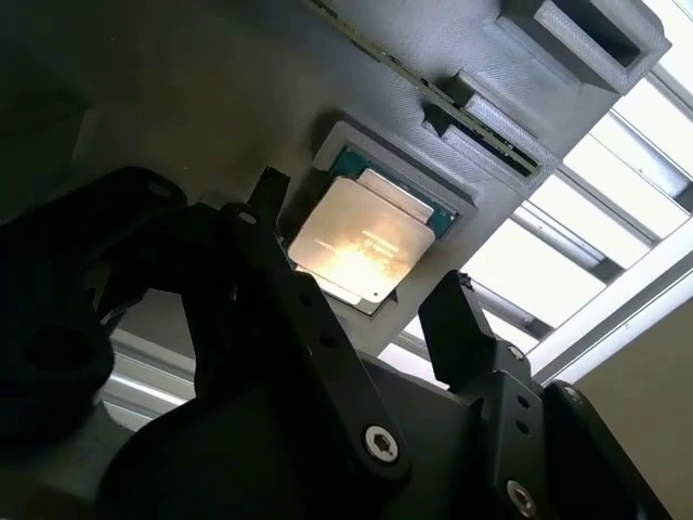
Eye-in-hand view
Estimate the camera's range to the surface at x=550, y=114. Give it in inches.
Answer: The depth is 5.5in.
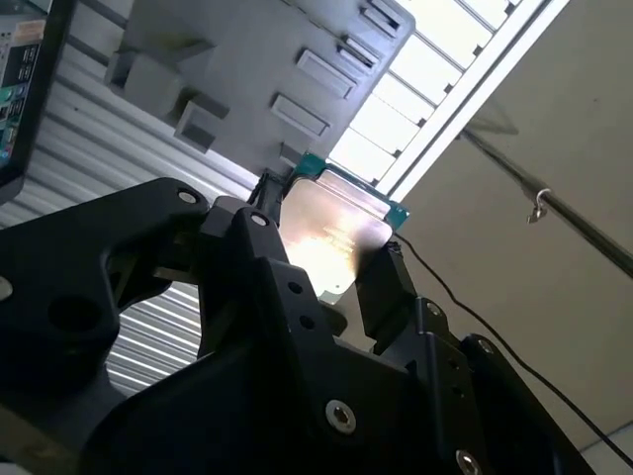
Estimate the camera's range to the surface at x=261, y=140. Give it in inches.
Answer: The depth is 15.7in.
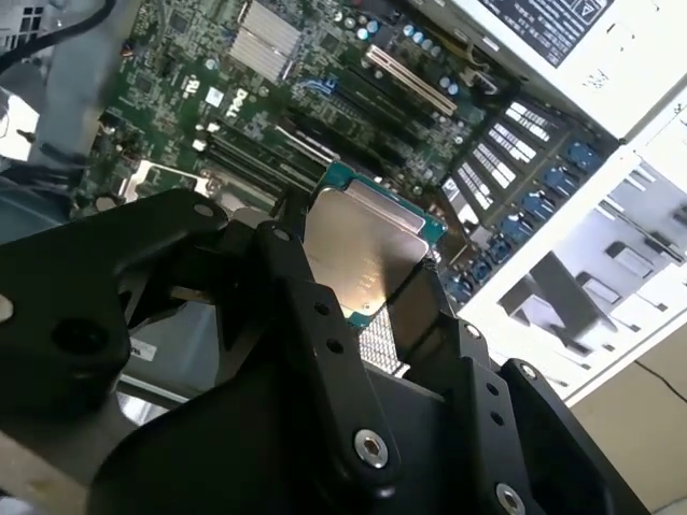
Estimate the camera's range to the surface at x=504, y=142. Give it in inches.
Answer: The depth is 13.2in.
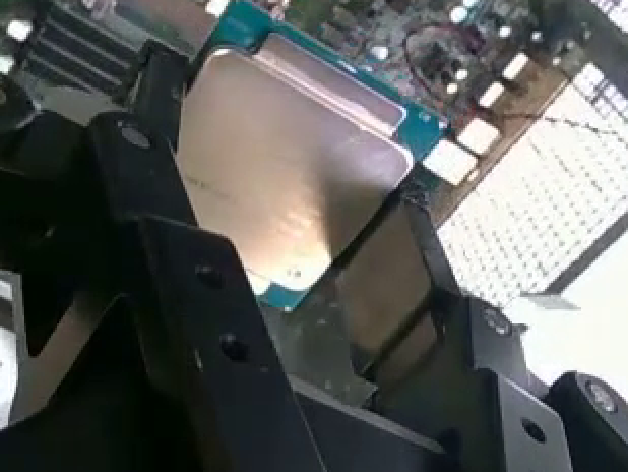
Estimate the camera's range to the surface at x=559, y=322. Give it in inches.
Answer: The depth is 12.5in.
